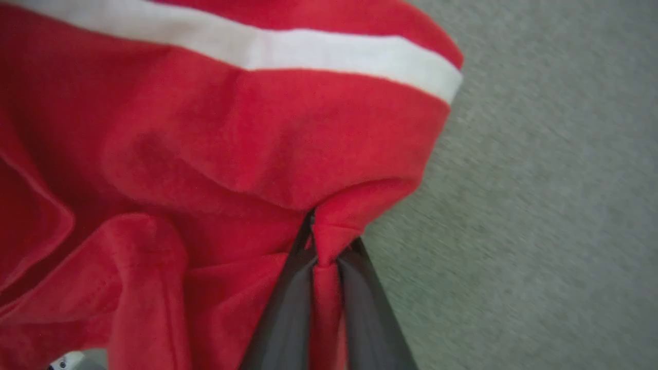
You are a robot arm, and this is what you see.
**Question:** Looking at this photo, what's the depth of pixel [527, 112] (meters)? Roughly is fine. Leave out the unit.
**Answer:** 0.11

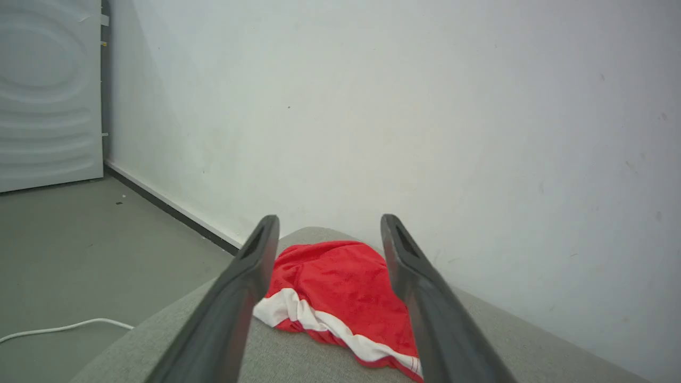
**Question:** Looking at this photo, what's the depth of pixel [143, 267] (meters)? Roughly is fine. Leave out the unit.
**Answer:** 0.84

